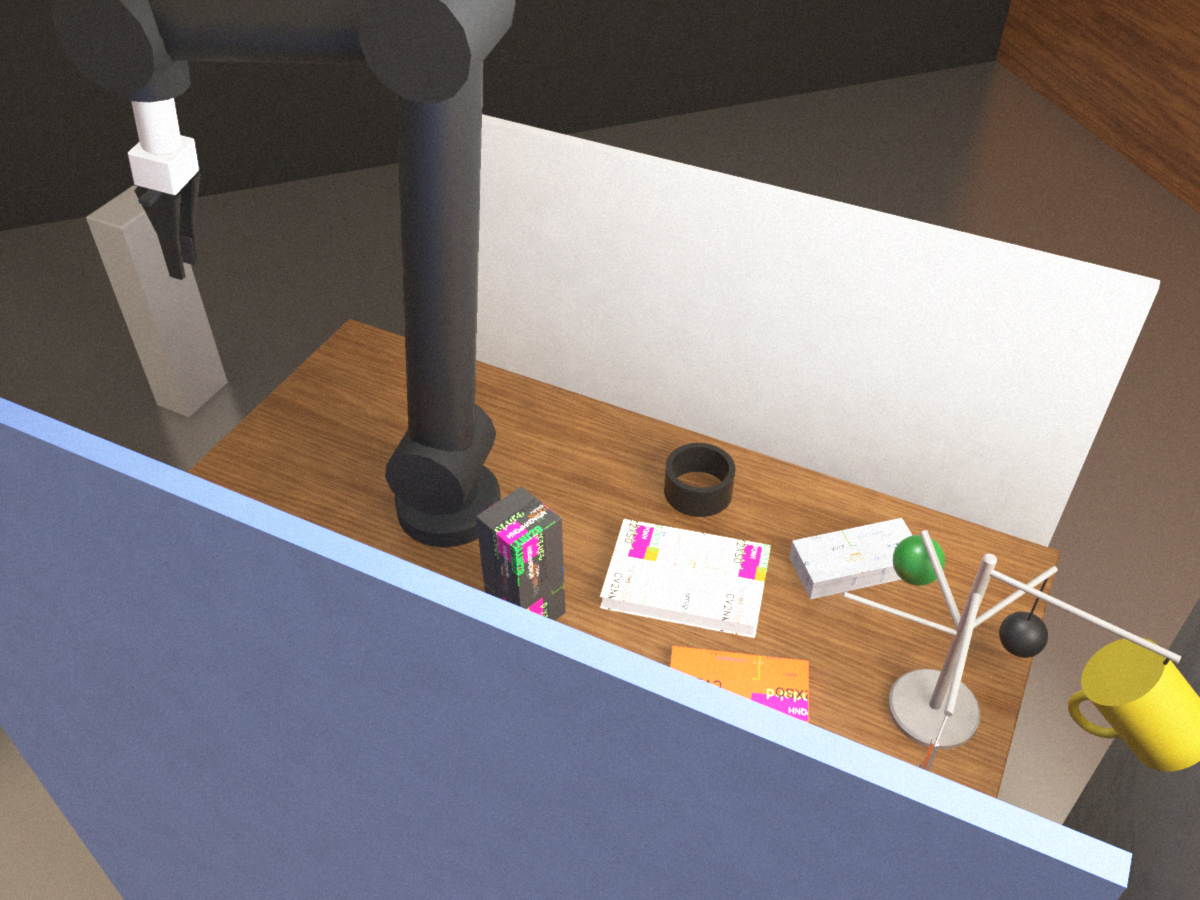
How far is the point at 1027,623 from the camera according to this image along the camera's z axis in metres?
1.239

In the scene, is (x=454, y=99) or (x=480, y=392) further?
(x=480, y=392)

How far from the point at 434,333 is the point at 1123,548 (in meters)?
1.952

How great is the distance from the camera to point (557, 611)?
1.348m

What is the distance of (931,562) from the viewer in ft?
3.925

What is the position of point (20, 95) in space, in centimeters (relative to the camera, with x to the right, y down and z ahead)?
(-169.5, -103.7, 324.5)

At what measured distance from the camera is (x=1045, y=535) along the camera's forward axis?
1794 millimetres

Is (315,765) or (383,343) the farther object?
(383,343)

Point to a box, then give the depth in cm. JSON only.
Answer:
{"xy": [523, 554], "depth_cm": 122.6}

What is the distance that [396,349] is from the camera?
5.680ft

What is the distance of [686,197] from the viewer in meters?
1.687

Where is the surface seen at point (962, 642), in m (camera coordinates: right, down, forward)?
(0.347, 0.184, 1.061)

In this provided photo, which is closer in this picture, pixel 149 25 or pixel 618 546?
pixel 149 25

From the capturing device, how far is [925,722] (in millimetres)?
1238

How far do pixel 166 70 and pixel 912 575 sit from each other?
0.935 meters

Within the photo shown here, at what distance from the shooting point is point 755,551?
140.5cm

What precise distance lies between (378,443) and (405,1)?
0.757m

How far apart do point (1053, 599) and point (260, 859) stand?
2.928ft
